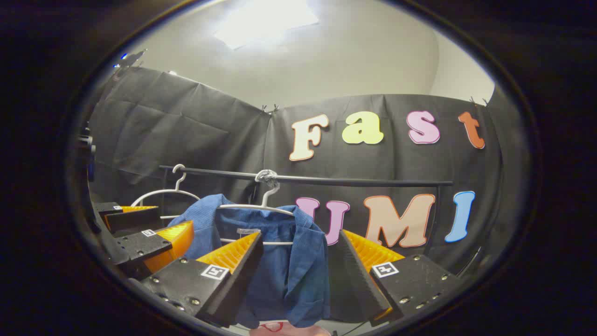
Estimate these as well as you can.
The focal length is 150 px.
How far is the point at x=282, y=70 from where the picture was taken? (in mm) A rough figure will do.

1055

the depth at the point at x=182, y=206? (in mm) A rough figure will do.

560

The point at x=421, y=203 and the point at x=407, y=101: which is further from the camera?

point at x=407, y=101

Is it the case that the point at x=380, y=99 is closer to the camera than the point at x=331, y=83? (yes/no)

Yes.

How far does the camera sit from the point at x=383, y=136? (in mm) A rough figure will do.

694

